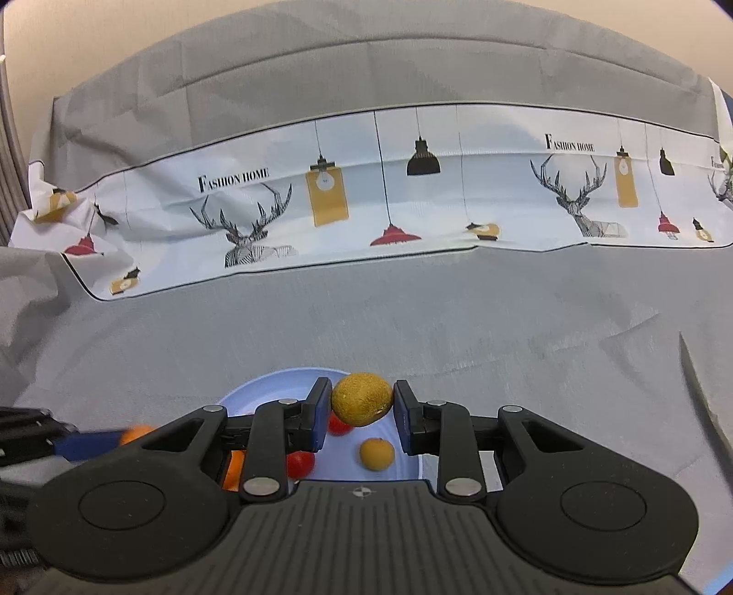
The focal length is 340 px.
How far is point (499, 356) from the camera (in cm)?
33.8
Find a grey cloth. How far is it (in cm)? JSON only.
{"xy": [458, 321], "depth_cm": 38.5}
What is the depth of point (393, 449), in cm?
25.5
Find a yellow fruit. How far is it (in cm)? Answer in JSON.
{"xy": [377, 453], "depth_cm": 24.9}
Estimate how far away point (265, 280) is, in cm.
47.9
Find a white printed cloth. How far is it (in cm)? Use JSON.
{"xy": [367, 197], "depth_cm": 57.0}
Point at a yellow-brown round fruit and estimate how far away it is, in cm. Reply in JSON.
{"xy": [362, 398], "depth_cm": 13.1}
